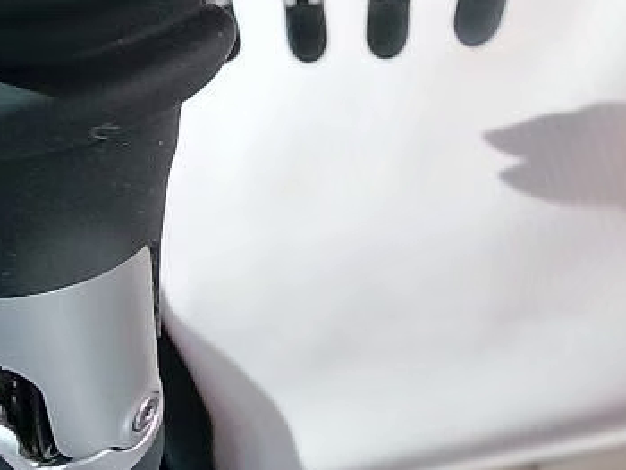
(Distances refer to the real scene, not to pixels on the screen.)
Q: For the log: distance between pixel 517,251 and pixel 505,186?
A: I'd say 3.0 centimeters.
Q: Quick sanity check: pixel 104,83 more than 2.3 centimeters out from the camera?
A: yes
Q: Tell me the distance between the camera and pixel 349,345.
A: The camera is 27.9 centimeters from pixel 349,345.
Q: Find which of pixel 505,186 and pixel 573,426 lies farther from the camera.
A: It would be pixel 573,426.
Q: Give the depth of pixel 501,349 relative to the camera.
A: Depth: 27.6 centimeters.
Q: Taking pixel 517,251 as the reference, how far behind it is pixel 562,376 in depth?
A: Roughly 4.0 centimeters farther from the camera.
